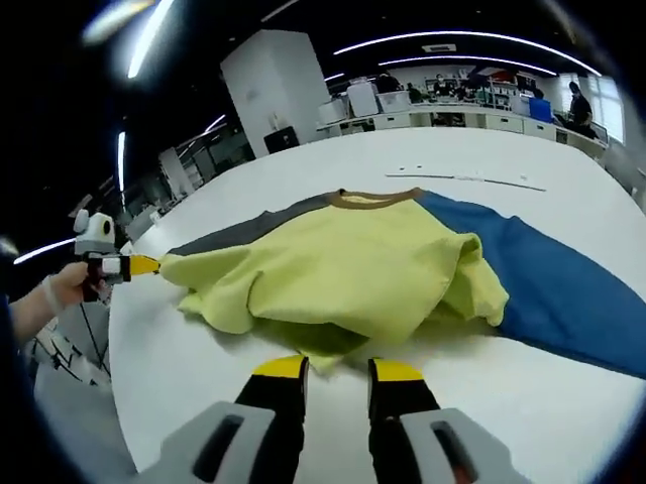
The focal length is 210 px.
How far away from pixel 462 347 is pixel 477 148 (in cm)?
46.7

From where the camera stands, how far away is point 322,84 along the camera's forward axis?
2.376 m

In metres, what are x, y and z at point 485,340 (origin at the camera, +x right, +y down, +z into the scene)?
(0.099, 0.054, 0.106)

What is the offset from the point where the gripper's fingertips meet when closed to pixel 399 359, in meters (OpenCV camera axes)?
(0.030, 0.008, -0.010)

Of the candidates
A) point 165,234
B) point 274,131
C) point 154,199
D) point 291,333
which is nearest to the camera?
point 291,333

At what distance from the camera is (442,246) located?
100 millimetres

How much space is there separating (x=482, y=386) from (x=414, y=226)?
0.522 feet

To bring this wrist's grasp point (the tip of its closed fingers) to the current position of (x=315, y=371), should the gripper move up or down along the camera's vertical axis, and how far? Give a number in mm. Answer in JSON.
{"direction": "down", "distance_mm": 20}

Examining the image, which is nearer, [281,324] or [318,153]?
[281,324]

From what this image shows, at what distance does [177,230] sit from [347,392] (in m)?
0.739

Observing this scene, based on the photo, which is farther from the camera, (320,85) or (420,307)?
(320,85)

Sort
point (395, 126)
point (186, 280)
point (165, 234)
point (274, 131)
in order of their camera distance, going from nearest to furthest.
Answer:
point (186, 280) → point (165, 234) → point (395, 126) → point (274, 131)

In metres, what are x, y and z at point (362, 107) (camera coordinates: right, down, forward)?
(0.308, -1.584, 1.831)

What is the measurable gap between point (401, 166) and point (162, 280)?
1.696ft

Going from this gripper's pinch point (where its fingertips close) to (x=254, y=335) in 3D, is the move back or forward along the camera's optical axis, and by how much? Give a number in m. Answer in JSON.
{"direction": "forward", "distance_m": 0.036}

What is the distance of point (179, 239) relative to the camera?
0.483 m

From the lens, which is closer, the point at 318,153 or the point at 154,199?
the point at 318,153

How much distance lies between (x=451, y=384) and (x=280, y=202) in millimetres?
392

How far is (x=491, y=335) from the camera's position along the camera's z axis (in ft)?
0.351

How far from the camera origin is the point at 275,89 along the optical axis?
1927 millimetres

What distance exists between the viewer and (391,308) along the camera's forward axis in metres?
0.107

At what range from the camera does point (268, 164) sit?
82.6cm

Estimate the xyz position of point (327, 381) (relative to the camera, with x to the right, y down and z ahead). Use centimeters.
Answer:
(-0.4, 7.9, 11.9)

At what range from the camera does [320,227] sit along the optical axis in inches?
9.95

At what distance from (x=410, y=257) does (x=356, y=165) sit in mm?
378

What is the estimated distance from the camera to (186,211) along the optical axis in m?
0.780

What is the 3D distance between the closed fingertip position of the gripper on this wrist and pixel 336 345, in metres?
0.016
